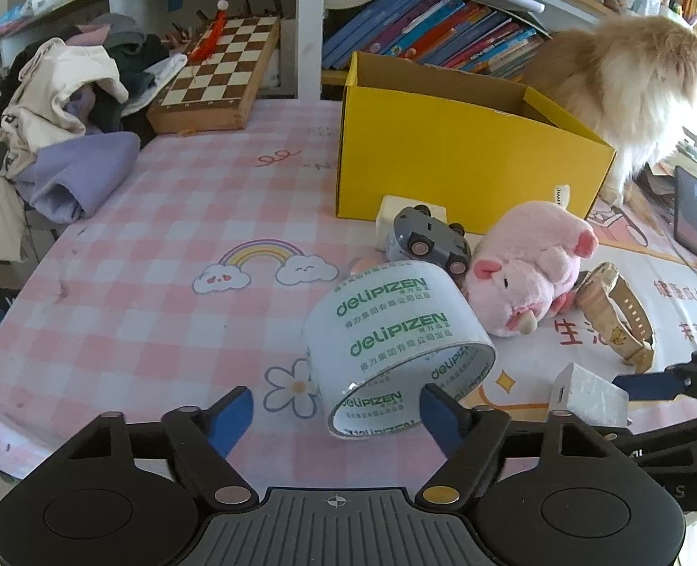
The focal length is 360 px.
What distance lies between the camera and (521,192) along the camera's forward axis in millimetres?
274

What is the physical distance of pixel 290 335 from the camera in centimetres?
21.7

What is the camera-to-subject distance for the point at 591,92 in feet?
1.125

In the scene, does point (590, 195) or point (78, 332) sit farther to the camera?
point (590, 195)

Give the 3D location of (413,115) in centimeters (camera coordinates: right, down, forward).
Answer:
(4.8, -12.3, 23.6)

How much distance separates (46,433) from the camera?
0.144 metres

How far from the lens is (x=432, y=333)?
0.409ft

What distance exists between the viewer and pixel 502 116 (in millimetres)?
228

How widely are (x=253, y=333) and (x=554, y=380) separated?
0.665 feet

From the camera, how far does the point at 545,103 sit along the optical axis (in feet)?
1.122

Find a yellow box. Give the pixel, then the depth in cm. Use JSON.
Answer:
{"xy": [456, 167], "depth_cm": 26.4}

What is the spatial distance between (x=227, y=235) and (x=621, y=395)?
31.6 centimetres

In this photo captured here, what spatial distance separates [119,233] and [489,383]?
1.068 ft

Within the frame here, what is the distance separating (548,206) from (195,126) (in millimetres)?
447

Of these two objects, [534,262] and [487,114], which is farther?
[487,114]

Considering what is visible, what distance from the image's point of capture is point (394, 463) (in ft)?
0.539

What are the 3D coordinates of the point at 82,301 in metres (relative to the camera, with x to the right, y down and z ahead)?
(-0.205, 0.011, 0.218)

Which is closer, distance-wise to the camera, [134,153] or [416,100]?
[416,100]
